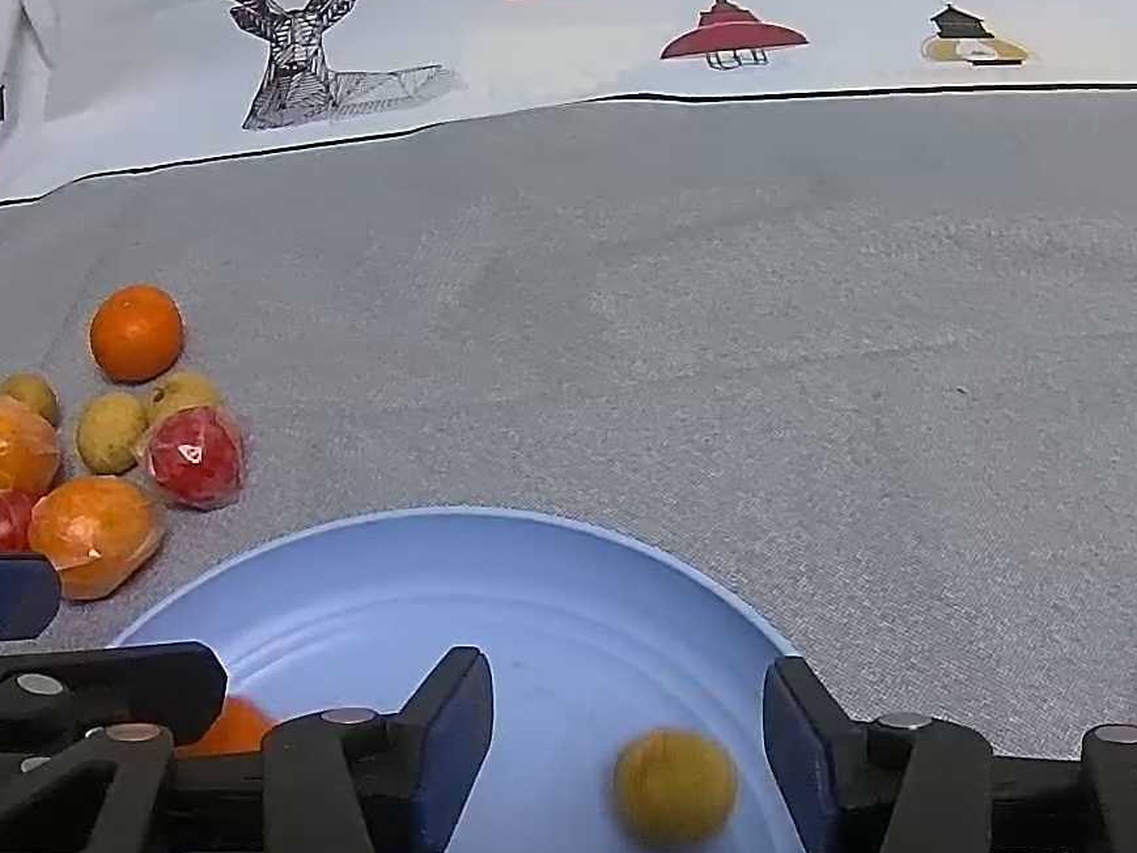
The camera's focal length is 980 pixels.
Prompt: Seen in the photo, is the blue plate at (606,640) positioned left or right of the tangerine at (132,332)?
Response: right

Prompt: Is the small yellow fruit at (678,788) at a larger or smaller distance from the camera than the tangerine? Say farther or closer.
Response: closer

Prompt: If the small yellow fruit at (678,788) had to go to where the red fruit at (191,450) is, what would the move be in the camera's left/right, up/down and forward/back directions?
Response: left by 14.6 cm; up by 7.0 cm; forward by 8.5 cm

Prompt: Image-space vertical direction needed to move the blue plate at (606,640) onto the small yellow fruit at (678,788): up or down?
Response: down

